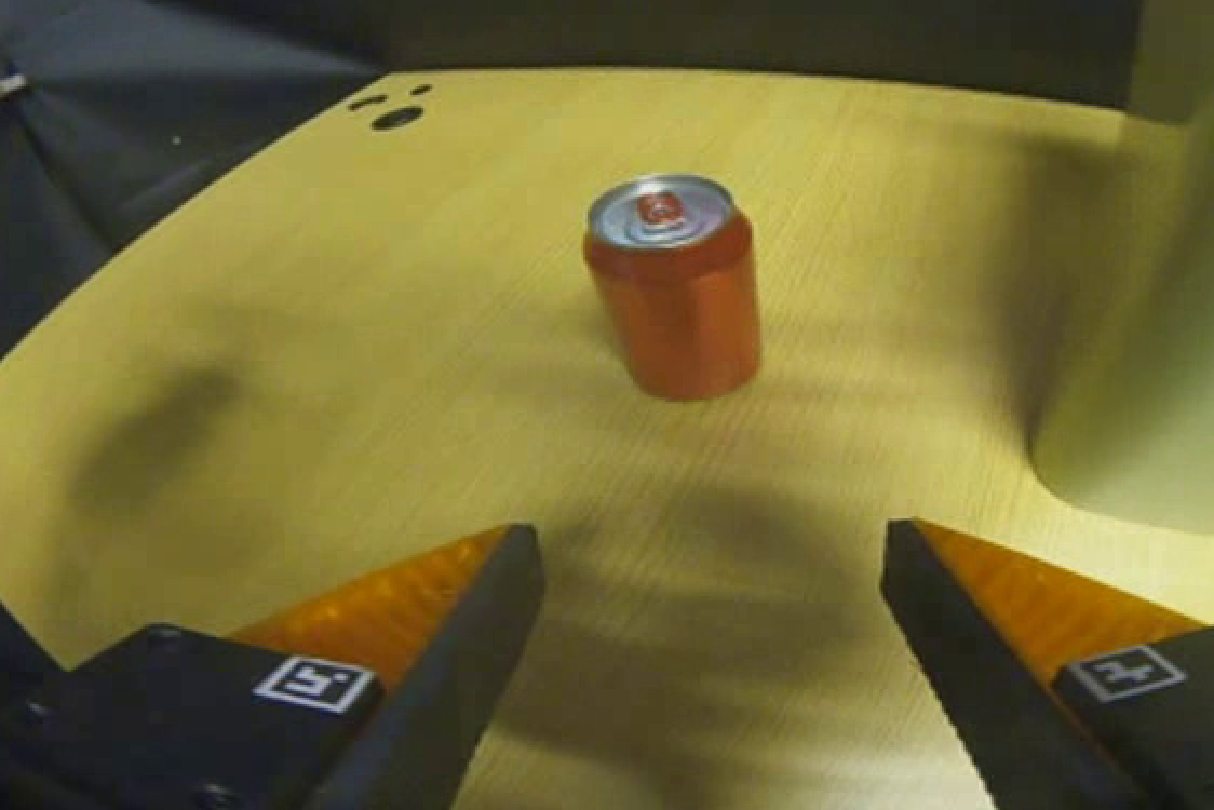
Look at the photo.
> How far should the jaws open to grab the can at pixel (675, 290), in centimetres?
6.0
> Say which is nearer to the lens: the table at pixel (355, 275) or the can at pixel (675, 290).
can
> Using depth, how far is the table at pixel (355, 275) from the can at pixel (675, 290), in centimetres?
26.4
